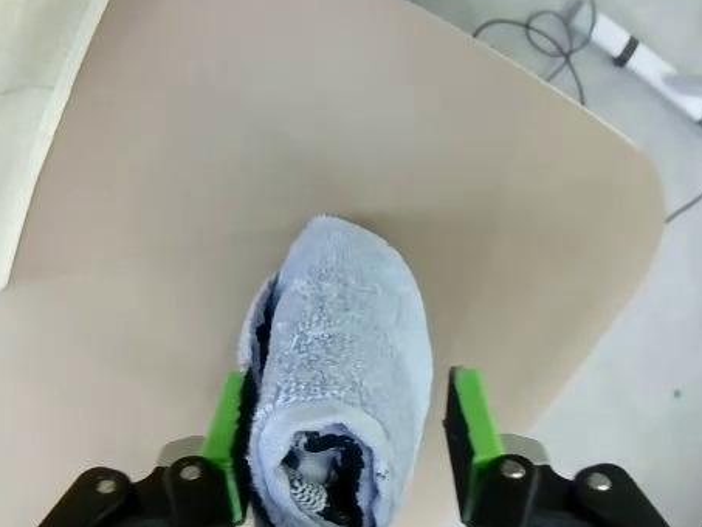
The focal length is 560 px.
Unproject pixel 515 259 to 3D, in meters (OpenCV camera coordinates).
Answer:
(0.081, -0.002, 0.270)

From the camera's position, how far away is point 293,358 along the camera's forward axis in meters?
0.127

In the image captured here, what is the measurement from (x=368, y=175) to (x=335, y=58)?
2.28 inches

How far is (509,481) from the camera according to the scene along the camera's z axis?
0.098 metres

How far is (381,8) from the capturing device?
0.240m

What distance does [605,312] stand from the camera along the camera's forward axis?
0.272m

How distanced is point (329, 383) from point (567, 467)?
145.4cm

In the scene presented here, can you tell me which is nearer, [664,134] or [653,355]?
[664,134]

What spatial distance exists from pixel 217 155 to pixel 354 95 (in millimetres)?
74

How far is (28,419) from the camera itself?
35.3 cm

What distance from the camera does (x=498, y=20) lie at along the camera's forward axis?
40.61 inches

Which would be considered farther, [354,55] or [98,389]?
[98,389]

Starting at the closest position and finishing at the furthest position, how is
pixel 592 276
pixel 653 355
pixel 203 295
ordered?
pixel 592 276 → pixel 203 295 → pixel 653 355

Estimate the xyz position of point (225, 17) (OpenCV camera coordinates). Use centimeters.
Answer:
(-6.0, -11.8, 25.0)

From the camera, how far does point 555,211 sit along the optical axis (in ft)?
0.851

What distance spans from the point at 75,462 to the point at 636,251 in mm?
388

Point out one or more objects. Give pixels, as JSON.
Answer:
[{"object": "towel", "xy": [340, 358]}]

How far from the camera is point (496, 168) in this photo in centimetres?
25.7
